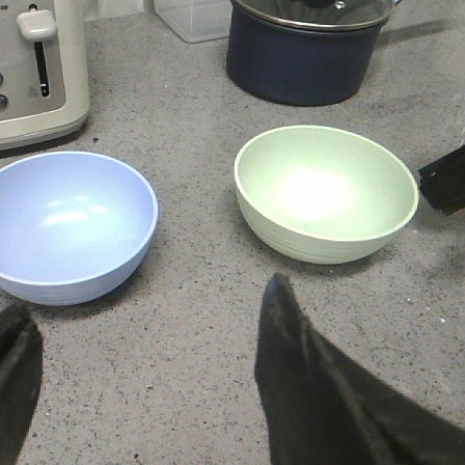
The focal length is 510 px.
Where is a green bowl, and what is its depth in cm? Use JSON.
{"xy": [326, 194], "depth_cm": 44.0}
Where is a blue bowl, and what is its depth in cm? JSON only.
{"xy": [58, 225], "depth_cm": 40.3}
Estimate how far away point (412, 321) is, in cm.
36.0
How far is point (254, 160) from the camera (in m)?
0.420
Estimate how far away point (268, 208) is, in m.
0.426
